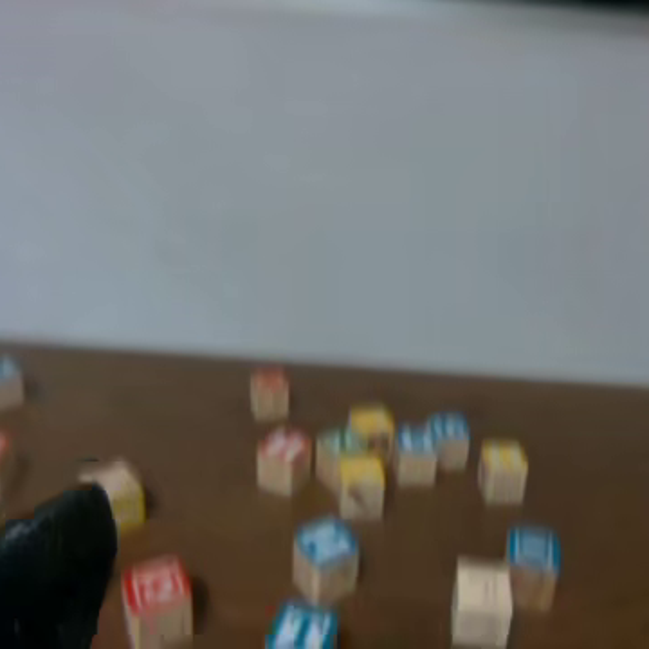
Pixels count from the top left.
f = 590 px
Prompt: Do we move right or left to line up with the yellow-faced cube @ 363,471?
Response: left

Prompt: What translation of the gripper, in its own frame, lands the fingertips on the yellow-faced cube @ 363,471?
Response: Left 30 mm, then down 200 mm, then forward 265 mm.

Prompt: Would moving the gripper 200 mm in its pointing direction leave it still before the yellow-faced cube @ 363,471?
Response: Yes.

